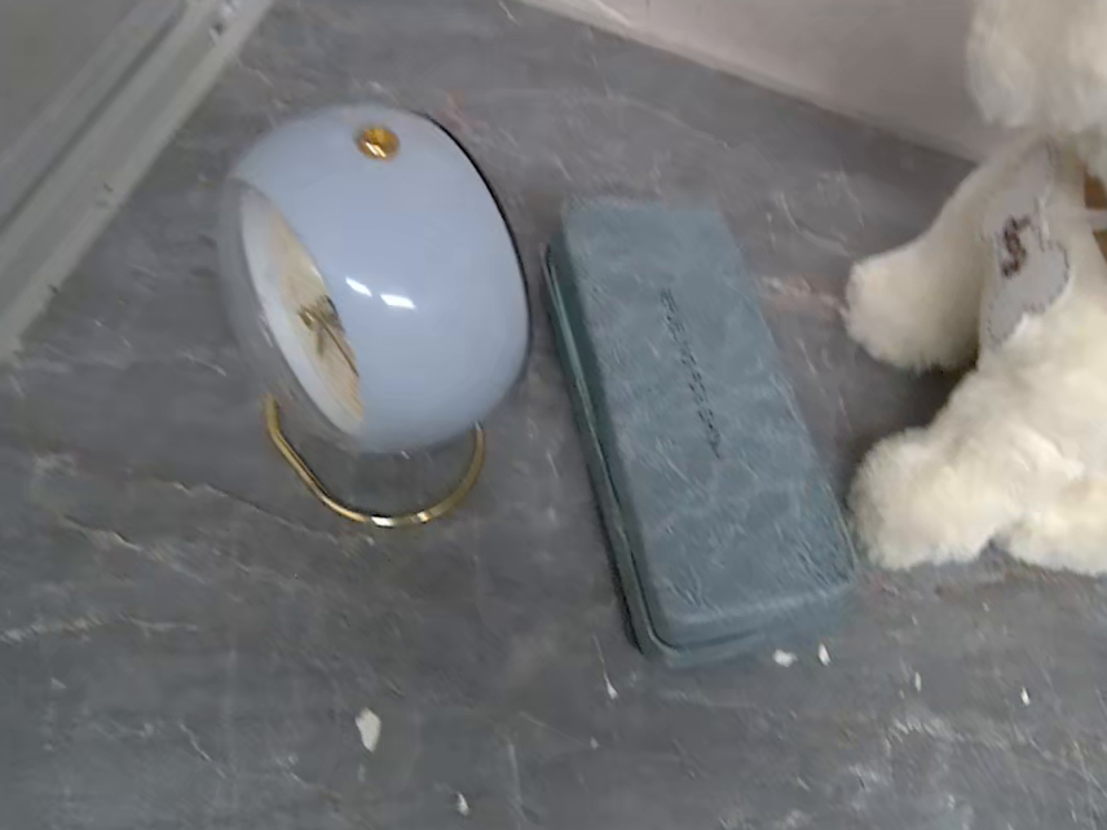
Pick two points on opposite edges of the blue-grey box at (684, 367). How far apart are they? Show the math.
Physical size ~ 15.8 cm
Opposite edges: (641, 201), (758, 648)
Apparent size = sqrt((758 - 641)**2 + (648 - 201)**2) = 462 px
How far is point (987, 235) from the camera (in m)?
0.275
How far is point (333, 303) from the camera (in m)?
0.208
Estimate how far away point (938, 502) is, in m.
0.288
